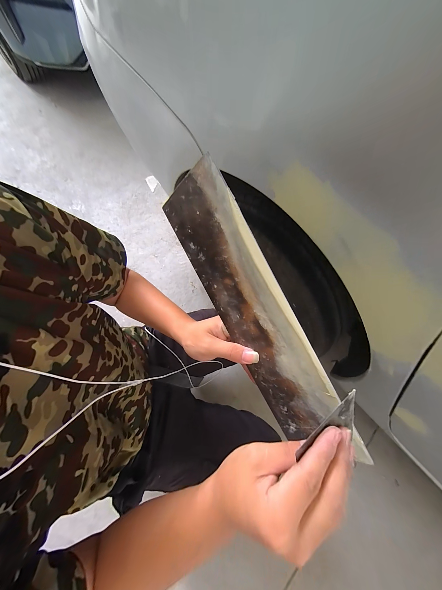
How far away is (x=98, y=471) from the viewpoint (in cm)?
25.1

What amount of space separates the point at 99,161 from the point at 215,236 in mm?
1588

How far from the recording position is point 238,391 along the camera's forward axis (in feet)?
2.54

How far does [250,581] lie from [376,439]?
2.097ft

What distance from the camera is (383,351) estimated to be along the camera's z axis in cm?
28.8

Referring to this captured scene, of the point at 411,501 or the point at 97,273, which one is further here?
the point at 411,501

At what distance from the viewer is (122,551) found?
220mm

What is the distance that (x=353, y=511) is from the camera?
67.5 cm

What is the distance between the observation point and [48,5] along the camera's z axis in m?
1.18

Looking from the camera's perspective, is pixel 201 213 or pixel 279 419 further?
pixel 279 419

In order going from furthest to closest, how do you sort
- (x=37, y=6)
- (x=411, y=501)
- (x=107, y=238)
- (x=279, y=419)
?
(x=37, y=6)
(x=411, y=501)
(x=107, y=238)
(x=279, y=419)

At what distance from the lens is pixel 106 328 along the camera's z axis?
0.32 meters

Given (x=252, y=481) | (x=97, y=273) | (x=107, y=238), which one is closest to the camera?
(x=252, y=481)

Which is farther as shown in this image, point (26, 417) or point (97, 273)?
point (97, 273)

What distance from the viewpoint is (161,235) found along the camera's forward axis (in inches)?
41.77

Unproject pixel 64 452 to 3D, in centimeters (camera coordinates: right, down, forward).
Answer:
(-16.8, 16.9, 20.2)

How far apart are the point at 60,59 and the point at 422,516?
10.033ft

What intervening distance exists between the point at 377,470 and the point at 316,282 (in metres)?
0.86

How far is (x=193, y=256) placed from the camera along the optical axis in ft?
0.79

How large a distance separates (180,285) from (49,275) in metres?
0.75

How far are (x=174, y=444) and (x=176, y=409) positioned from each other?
0.07 m

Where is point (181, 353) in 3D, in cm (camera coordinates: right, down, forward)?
(-10.6, 15.9, 51.2)

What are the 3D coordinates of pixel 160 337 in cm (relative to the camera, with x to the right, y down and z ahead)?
(-16.7, 11.7, 52.1)
